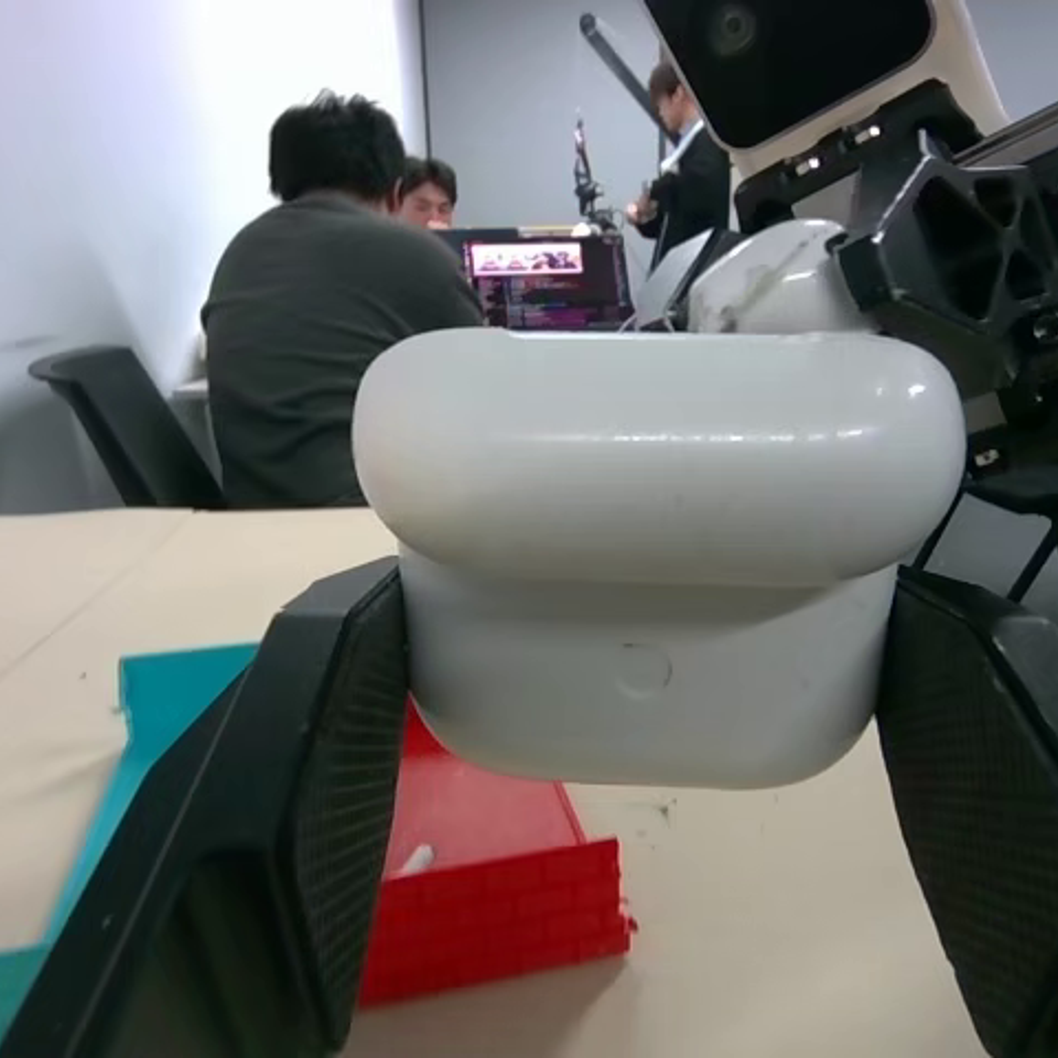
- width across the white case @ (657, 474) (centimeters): 5.0
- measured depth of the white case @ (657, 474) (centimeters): 7.5
